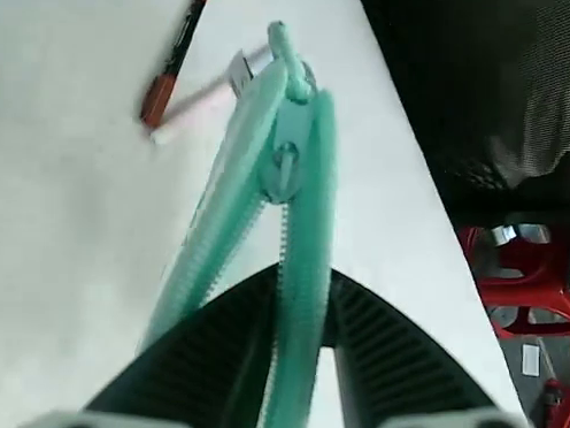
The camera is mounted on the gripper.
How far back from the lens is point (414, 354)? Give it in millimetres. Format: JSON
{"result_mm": 98}

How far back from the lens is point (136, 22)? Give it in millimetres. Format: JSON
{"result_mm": 375}

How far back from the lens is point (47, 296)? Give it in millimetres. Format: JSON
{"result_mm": 326}

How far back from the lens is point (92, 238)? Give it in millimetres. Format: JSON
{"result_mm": 342}

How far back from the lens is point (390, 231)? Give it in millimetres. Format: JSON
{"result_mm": 480}

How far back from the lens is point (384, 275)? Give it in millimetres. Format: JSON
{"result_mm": 470}

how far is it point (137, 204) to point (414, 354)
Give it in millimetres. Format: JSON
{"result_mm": 290}

